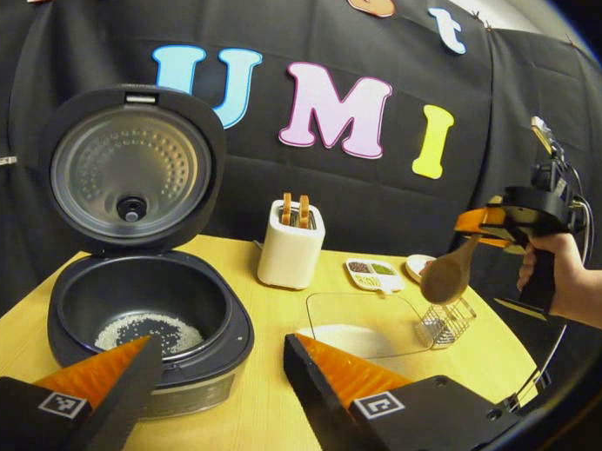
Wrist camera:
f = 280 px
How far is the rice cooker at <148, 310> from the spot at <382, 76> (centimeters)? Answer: I get 94.6 cm.
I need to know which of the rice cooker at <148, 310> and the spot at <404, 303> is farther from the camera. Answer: The spot at <404, 303> lies farther out.
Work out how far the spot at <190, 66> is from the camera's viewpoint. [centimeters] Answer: 63.2 cm, roughly.
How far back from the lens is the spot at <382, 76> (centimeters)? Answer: Estimated at 75.6 cm.
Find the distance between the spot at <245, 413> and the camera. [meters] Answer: 0.295 m, roughly.
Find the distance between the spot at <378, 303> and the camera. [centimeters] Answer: Roughly 63.5 cm from the viewpoint.
